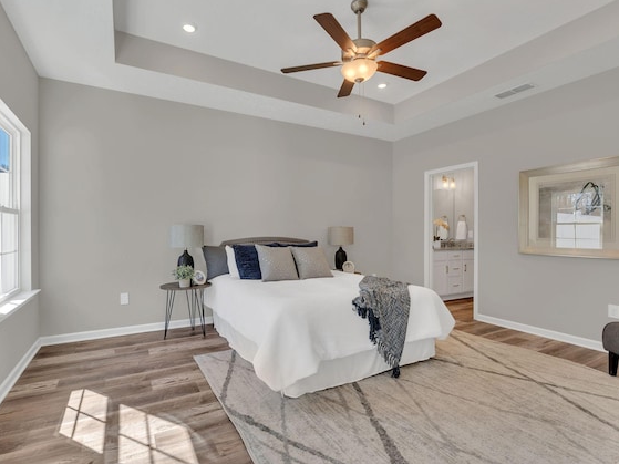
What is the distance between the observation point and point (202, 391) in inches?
96.9

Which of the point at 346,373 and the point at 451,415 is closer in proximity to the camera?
the point at 451,415

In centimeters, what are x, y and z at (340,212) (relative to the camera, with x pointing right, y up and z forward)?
(48, 32, 527)

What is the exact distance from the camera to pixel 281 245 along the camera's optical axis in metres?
4.26

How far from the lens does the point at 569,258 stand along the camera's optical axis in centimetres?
372

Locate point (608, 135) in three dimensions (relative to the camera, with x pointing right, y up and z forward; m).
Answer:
(2.96, 0.96, 3.41)

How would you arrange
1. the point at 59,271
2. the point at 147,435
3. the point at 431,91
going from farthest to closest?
the point at 431,91, the point at 59,271, the point at 147,435

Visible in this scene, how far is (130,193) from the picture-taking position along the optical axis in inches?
147

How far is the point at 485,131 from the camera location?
14.6ft

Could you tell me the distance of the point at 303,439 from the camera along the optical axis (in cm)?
191

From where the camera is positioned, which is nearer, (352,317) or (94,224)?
(352,317)

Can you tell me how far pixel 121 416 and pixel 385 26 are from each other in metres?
3.76

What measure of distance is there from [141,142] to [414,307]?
3.45 meters

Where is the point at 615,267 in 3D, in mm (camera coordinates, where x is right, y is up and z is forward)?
(3000, -347, 3387)

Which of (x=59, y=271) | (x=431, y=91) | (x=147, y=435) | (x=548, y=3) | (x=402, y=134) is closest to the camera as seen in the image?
(x=147, y=435)

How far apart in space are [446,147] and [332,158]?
1.67 meters

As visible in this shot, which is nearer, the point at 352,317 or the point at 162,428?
the point at 162,428

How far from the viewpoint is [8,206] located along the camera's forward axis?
285cm

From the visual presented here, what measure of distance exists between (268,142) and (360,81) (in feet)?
6.80

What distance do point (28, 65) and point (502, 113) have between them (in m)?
5.17

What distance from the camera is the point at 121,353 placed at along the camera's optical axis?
316 centimetres

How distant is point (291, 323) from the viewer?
2288 millimetres

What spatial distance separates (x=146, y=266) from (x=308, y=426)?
2.74 metres
